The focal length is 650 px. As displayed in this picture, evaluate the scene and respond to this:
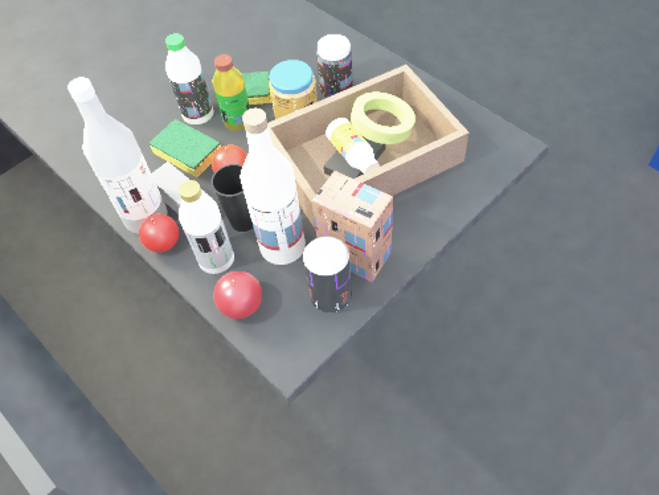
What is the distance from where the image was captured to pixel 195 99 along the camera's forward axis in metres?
1.20

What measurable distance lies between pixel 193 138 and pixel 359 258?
1.353 ft

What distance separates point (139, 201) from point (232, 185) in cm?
14.9

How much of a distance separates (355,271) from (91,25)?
0.86m

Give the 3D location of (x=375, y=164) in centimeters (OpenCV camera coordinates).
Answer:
(7.6, -13.8, 108.2)

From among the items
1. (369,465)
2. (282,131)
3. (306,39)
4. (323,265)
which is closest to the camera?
(323,265)

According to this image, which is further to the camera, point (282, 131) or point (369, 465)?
point (369, 465)

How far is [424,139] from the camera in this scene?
46.74 inches

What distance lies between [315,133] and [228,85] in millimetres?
177

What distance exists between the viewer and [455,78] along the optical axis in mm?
2571

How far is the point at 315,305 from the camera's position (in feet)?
3.29

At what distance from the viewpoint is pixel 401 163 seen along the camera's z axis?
106.6 cm

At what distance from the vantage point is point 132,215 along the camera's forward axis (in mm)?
1067

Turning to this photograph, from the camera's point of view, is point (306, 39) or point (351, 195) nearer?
point (351, 195)

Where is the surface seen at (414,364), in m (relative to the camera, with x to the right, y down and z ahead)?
(0.254, 0.348, 1.925)

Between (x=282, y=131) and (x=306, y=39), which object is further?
(x=306, y=39)

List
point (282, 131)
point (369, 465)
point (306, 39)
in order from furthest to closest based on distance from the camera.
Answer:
point (369, 465) > point (306, 39) > point (282, 131)

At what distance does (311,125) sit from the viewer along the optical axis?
1173mm

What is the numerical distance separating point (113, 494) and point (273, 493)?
94.4cm

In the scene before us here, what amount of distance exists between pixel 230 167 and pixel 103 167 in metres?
0.19

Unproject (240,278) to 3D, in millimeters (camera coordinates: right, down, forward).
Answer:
(-134, 46, 975)

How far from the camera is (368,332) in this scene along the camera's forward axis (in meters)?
1.99

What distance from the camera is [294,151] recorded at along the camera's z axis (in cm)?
119.0
